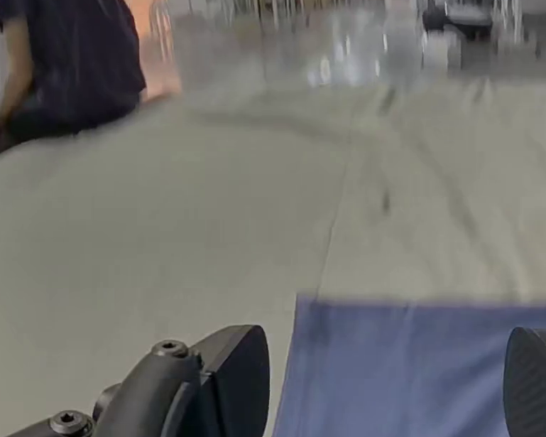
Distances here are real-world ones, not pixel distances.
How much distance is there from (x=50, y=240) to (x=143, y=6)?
7.30 meters

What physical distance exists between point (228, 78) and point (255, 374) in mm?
3480

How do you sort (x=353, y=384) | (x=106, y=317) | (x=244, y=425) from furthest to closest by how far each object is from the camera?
(x=106, y=317) → (x=353, y=384) → (x=244, y=425)

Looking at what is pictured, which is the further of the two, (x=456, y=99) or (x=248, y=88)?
(x=248, y=88)

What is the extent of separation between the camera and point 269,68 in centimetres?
342.1

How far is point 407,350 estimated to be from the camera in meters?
0.32

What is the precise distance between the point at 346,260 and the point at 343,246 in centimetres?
2.5

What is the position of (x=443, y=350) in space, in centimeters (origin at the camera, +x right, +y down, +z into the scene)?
(13.3, 11.4, 30.5)

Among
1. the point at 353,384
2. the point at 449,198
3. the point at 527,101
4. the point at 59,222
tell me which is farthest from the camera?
the point at 527,101

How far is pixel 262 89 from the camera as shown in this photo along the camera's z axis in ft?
3.30

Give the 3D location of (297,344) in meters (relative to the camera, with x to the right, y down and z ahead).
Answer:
(0.017, 0.110, 0.346)

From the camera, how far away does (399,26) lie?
4.32 meters

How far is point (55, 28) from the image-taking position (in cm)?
84.2

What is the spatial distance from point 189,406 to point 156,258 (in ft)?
1.40

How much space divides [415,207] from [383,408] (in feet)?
0.89

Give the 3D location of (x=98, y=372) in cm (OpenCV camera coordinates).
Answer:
(-16.9, 14.5, 35.2)

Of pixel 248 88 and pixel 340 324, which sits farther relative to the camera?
pixel 248 88

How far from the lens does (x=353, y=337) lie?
0.34m

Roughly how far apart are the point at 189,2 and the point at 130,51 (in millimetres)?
6241

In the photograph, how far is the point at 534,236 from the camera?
0.39 m

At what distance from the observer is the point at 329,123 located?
749 mm

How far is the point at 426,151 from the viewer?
0.59 m
